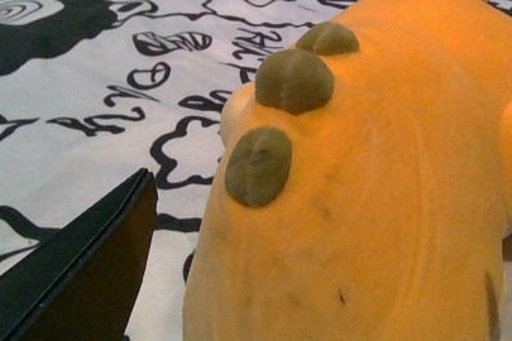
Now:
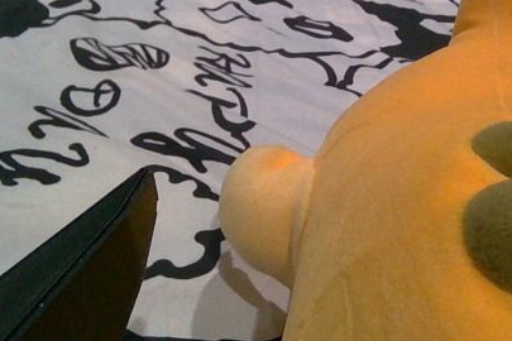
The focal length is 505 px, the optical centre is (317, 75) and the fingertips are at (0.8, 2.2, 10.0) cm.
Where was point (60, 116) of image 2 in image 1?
[125, 91]
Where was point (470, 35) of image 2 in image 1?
out of view
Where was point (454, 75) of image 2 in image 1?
[355, 10]
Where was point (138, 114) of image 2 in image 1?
[183, 84]
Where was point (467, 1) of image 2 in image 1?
out of view
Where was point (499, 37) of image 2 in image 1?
out of view
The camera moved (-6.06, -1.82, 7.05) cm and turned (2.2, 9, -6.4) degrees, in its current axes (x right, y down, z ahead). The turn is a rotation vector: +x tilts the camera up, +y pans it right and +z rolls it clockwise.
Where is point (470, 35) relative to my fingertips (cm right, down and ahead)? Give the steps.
In image 1: out of view, so can't triangulate
Depth ≈ 19.8 cm
Right of the camera = (x - centre x) · depth / focal length = (470 - 317) · 19.8 / 505 = 6.0 cm
Down from the camera = (y - centre y) · depth / focal length = (35 - 75) · 19.8 / 505 = -1.6 cm
From the fingertips = (right, down, depth) - fingertips = (6.0, -1.6, 19.8) - (0.8, 2.2, 10.0) = (5.2, -3.8, 9.8) cm
Would the fingertips close on that exact spot? no
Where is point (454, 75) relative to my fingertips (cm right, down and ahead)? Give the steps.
In image 1: (355, 10)
Lens distortion: small
Without the rotation = (355, 10) rotated by (-2.2, -9, 6.4) degrees = (282, 30)
Shift in x = 282 - 454 = -172 px
Pixels from centre = 282 - 317 = -35 px
Depth = (focal length · move right - pixels from centre · move ahead) / shift = (505 · (-6.06) - (-35) · 7.05) / (-172) = (-3060.3 - (-246.75)) / (-172) = -2813.55 / (-172) = 16.4 cm
Right of the camera = (x - centre x) · depth / focal length = (454 - 317) · 16.4 / 505 = 4.4 cm
Down from the camera = (y - centre y) · depth / focal length = (75 - 75) · 16.4 / 505 = 0.0 cm
From the fingertips = (right, down, depth) - fingertips = (4.4, 0.0, 16.4) - (0.8, 2.2, 10.0) = (3.6, -2.2, 6.4) cm
Would the fingertips close on that exact spot? no
